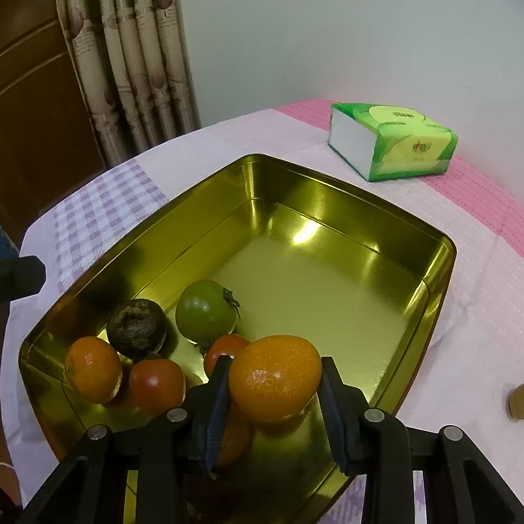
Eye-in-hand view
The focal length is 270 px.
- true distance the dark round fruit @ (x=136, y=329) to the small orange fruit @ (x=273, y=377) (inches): 3.8
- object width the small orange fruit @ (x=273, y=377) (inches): 1.5
